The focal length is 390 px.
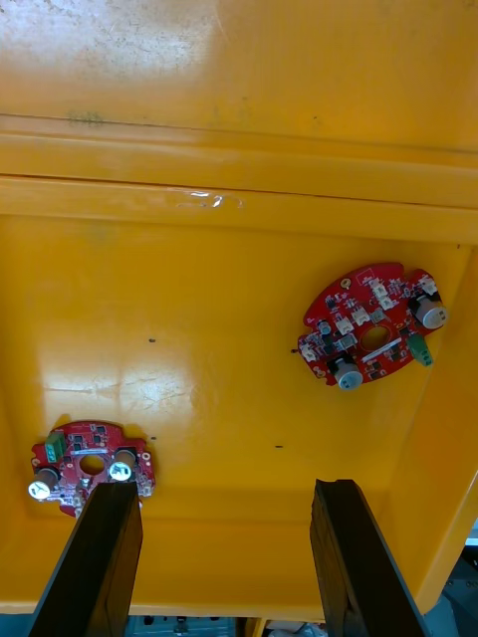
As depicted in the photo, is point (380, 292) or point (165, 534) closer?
point (380, 292)

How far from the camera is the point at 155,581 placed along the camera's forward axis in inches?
11.59

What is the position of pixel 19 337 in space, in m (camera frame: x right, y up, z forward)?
(-0.138, -0.019, 0.255)

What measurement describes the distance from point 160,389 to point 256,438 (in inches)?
3.26

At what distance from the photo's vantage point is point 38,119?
200 mm

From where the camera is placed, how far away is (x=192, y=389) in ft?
0.901

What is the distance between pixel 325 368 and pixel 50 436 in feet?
0.666

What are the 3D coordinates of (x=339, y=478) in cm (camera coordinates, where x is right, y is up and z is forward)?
(8.9, -13.7, 31.6)

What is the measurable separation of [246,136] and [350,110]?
55 millimetres

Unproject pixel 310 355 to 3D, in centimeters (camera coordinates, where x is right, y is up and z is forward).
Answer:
(5.1, -3.0, 24.7)

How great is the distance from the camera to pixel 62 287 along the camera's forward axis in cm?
23.9

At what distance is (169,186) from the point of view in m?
0.154

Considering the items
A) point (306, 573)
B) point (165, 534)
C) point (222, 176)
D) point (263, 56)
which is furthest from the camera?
point (165, 534)

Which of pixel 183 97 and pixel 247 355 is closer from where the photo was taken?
pixel 183 97

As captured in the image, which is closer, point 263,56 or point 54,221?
point 263,56

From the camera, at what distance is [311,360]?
0.250m

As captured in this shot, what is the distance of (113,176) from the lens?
0.152 metres

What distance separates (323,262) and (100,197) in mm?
135

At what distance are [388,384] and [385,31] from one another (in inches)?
8.34

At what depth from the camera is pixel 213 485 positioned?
0.317m

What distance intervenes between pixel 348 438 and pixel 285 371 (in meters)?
0.082

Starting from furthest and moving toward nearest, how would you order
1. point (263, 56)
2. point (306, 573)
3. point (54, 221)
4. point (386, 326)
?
point (306, 573) → point (386, 326) → point (54, 221) → point (263, 56)

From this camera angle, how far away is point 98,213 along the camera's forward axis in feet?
0.520
